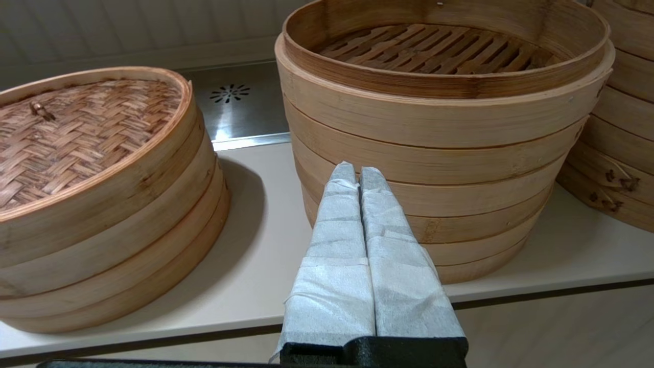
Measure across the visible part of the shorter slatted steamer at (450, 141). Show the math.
Real span ≈ 22.0 cm
Edge pixels: (292, 141), (575, 141)
Span in pixels = 575 − 292 = 283 px
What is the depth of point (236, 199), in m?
0.43
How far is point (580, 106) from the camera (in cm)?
21.4
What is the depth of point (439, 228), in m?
0.27
